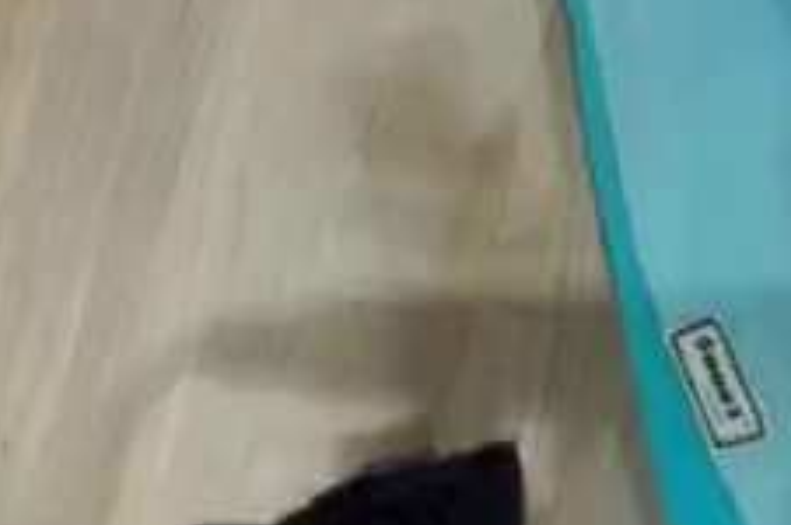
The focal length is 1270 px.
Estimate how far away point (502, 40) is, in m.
0.367
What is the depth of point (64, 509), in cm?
36.0
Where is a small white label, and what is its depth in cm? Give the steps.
Pixel: (715, 383)
Endpoints: (692, 324), (741, 443)
Size in pixels = √((741 - 692)² + (443 - 324)²) = 129 px
Real size ≈ 3.2 cm
Distance = focal length · real size / size in pixels = 1270 · 3.2 / 129 = 31.5 cm
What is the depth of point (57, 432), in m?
0.361
